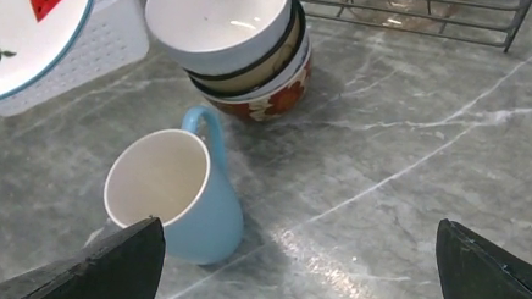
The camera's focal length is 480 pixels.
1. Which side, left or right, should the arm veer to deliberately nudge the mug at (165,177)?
Left.
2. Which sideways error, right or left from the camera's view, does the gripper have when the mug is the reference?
Right.
